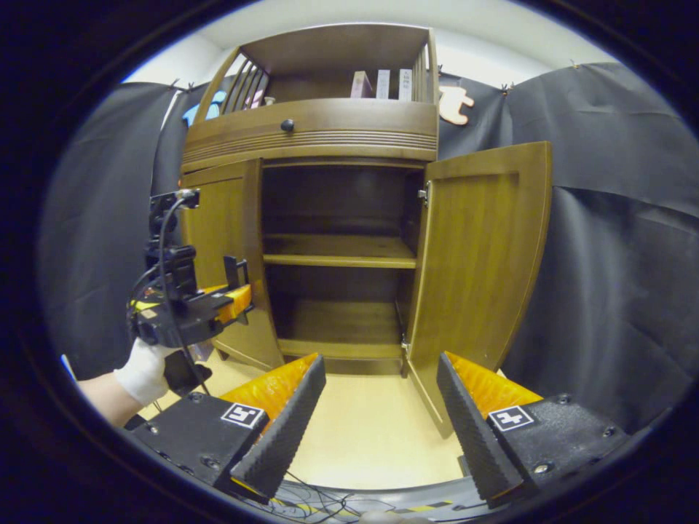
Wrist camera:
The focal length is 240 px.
Prompt: From the camera, how far is point x=417, y=433? Tell me briefly.
Response: The camera is separated from point x=417, y=433 by 36.6 cm.

Prompt: how far away is point x=411, y=290 from the camera in this shot
Tell me briefly.
Response: From where the picture was taken, point x=411, y=290 is about 51.6 cm away.

Prompt: distance camera point x=391, y=124
Tell me briefly.
Response: From where the picture was taken, point x=391, y=124 is about 36.4 cm away.

Prompt: I want to know how far point x=272, y=215 is from the camera. Tell me briefly.
Response: Point x=272, y=215 lies at roughly 74.8 cm from the camera.

Prompt: Point x=435, y=132: how much farther than point x=488, y=364? Tell me briefly.
Response: Seen from the camera, point x=435, y=132 lies further off than point x=488, y=364 by about 15.4 cm.

Prompt: Looking at this photo, what's the depth of point x=467, y=213? Tell me briefly.
Response: Along the camera's viewing axis, point x=467, y=213 is 27.7 cm out.

Prompt: What's the as-the-crow-flies distance from point x=435, y=132 to point x=272, y=215? Tell me briefly.
Response: Point x=272, y=215 lies at a distance from point x=435, y=132 of about 58.0 cm.

Prompt: Measure how far point x=411, y=290 and point x=417, y=433 are from each other. Tell me briefly.
Response: A straight line from point x=411, y=290 to point x=417, y=433 would be 39.1 cm long.

